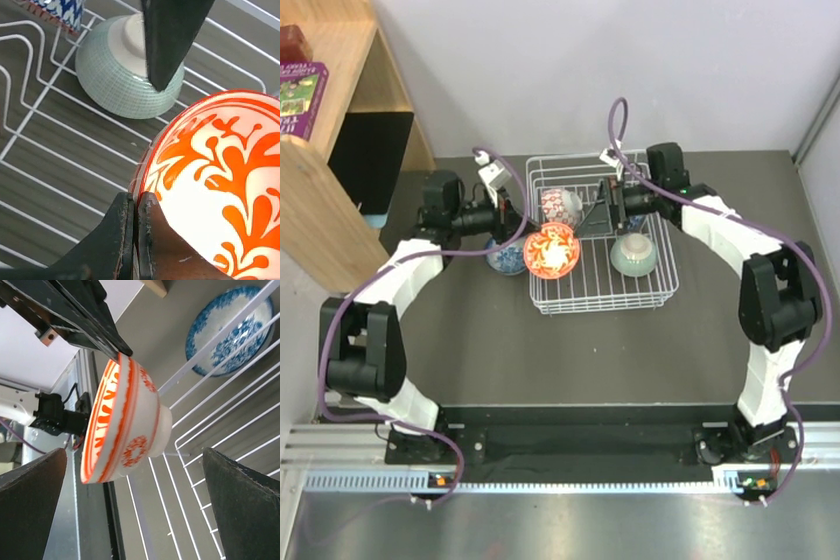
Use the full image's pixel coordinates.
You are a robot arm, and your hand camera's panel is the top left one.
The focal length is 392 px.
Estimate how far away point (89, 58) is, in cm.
36.4
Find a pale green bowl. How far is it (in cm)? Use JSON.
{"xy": [120, 77], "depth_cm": 35.3}
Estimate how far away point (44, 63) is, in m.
0.384
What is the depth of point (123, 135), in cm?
38.5
